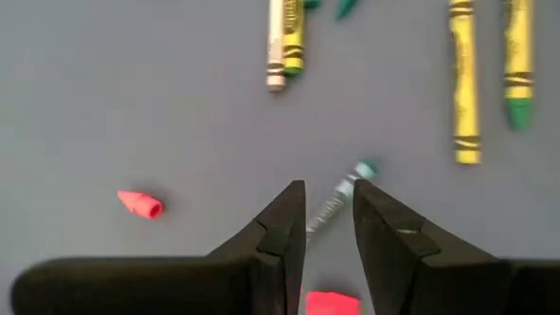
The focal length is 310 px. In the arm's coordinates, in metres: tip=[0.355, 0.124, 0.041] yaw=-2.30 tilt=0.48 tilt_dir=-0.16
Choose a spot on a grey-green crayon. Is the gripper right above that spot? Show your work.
Grey-green crayon: at (346, 187)
Spot straight below the gripper: (349, 183)
Gap right in the picture ≈ -0.002 m
Gap up in the picture ≈ -0.002 m
Picture right, in the arm's axes = (cos(yaw), sin(yaw)) = (cos(-2.30), sin(-2.30)) = (-0.666, -0.746)
Picture up, in the arm's axes = (-sin(yaw), cos(yaw)) = (0.746, -0.666)
Move = gap right * picture right + gap up * picture up = -0.002 * (-0.666, -0.746) + (-0.002) * (0.746, -0.666) = (0.000, 0.003) m
New position = tip + move = (0.355, 0.124) + (0.000, 0.003) = (0.355, 0.127) m
Distance to move = sqrt(0.000^2 + 0.003^2) = 0.003 m
Lined up (within 0.02 m)? 0.003 < 0.02, so yes
